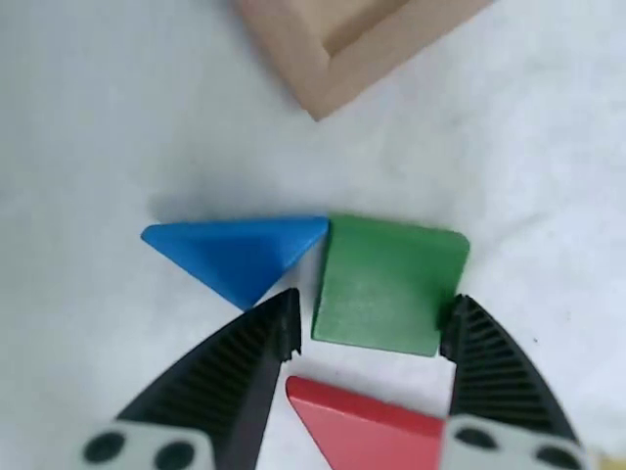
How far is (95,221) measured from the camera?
0.398 feet

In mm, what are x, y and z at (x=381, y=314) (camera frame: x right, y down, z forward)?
(21, 24, 125)

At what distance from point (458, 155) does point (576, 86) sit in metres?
0.03

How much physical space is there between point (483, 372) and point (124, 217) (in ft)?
0.32

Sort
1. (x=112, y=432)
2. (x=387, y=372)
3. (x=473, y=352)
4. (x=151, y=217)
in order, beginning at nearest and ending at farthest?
(x=112, y=432) < (x=473, y=352) < (x=151, y=217) < (x=387, y=372)

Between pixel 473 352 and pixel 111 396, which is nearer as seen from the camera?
pixel 473 352

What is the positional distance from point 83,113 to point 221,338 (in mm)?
64

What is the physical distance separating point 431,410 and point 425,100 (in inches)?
4.03

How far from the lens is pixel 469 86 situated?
106 mm

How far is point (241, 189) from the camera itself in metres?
0.12

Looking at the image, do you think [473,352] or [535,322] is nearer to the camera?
[473,352]

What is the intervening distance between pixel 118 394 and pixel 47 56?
105 mm

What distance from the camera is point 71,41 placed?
10.2cm

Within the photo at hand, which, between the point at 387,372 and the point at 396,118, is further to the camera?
the point at 387,372

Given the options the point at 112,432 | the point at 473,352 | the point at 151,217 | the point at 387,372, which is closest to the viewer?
the point at 112,432

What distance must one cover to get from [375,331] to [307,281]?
2.4 centimetres

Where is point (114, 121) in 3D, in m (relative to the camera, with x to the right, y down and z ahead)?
(-0.047, -0.026, 0.110)

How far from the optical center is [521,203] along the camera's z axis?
0.12 meters

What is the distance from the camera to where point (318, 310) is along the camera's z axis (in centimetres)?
12.5

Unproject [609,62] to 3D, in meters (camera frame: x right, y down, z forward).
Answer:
(0.070, -0.039, 0.103)

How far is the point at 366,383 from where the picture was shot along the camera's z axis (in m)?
0.14

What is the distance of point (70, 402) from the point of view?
150mm

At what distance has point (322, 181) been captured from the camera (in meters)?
0.12
